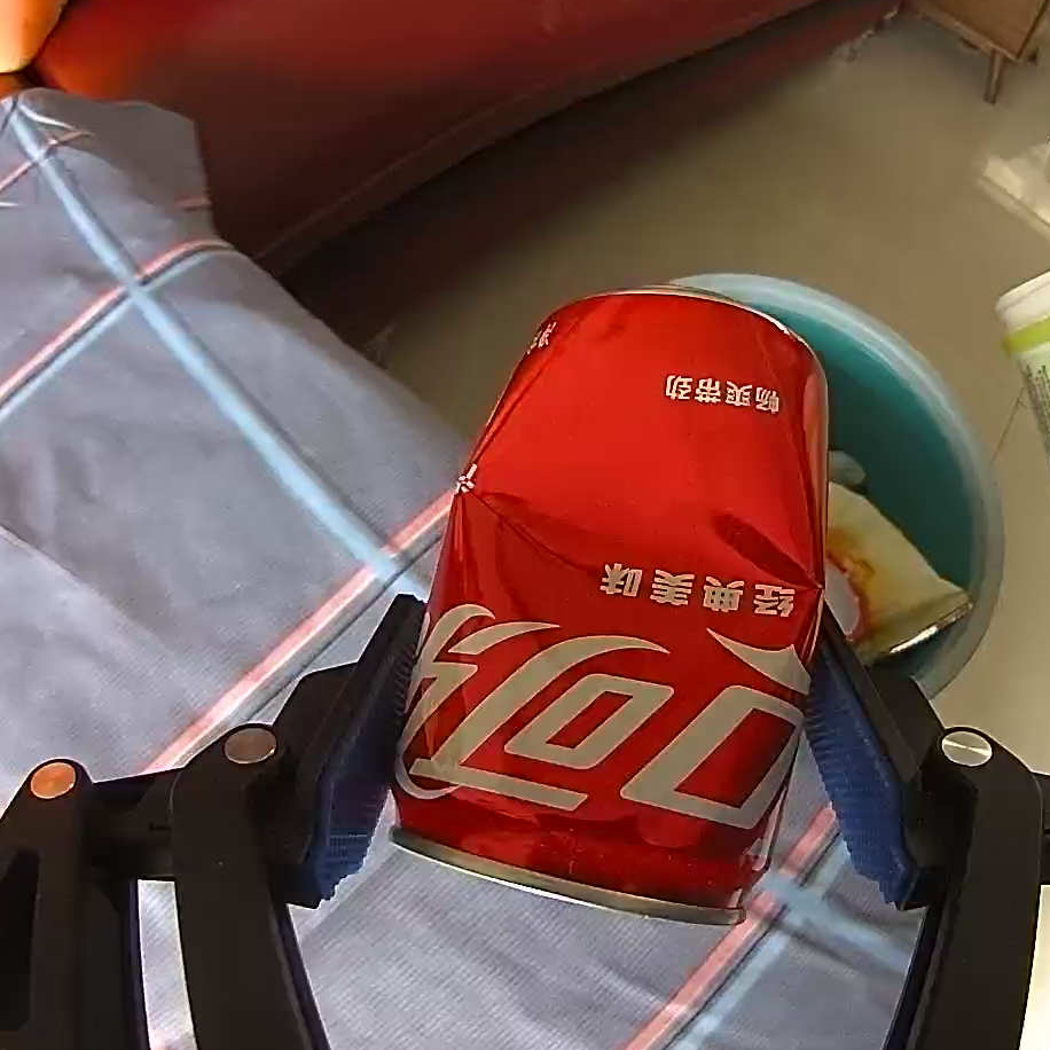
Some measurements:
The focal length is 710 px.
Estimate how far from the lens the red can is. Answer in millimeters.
81 mm
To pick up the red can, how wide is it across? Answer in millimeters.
55 mm
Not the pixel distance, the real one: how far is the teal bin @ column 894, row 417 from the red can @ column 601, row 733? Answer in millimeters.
339 mm
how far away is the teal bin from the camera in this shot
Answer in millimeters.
374 mm
